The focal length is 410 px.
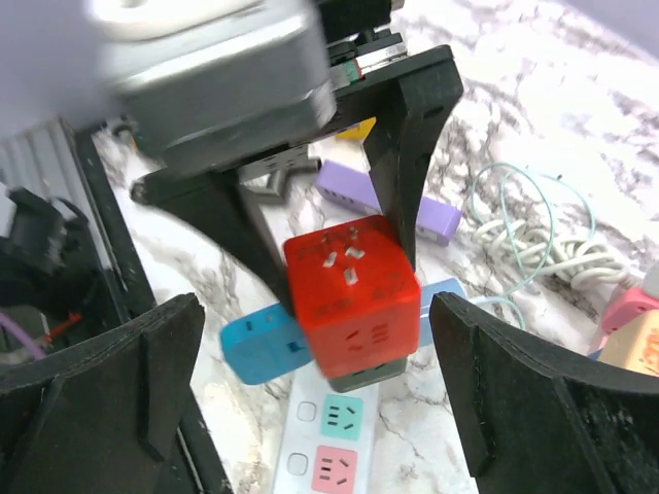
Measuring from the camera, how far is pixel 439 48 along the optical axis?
0.436 feet

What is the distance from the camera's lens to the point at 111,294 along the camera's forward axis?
1.472ft

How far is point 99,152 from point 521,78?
0.590 meters

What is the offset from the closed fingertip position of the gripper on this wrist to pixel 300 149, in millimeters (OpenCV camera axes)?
(-9, -66, 39)

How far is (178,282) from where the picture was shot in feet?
1.486

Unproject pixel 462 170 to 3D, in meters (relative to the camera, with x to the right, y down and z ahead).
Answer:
(0.158, -0.096, 0.489)

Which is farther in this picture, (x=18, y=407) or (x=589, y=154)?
(x=589, y=154)

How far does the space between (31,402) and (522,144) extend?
543mm

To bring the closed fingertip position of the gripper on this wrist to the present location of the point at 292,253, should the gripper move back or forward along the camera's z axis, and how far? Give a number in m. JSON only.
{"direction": "forward", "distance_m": 0.065}

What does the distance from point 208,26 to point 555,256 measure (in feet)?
1.306

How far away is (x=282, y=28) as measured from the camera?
7.0 cm

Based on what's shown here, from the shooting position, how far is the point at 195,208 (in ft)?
0.477

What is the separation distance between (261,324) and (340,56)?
0.160 metres

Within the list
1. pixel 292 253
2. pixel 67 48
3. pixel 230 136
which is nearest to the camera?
pixel 230 136

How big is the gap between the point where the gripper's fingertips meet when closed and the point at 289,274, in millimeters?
61

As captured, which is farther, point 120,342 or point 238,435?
point 238,435

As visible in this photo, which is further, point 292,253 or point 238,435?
point 238,435

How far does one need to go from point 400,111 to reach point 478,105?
44.8cm

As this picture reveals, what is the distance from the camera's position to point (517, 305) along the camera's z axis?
1.345ft

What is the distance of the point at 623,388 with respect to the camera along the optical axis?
0.061 m

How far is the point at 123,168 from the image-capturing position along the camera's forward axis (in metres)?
0.534

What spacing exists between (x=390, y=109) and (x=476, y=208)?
1.118 feet

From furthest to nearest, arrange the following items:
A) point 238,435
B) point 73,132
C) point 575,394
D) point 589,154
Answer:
point 73,132, point 589,154, point 238,435, point 575,394

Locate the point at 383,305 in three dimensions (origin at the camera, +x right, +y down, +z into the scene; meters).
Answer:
(0.024, 0.026, 0.190)

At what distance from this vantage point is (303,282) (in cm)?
20.3

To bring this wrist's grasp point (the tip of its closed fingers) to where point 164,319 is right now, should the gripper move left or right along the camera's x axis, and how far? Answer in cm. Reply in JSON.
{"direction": "left", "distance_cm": 4.2}

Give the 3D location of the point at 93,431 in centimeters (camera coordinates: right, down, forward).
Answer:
(-4.9, 3.7, 8.1)
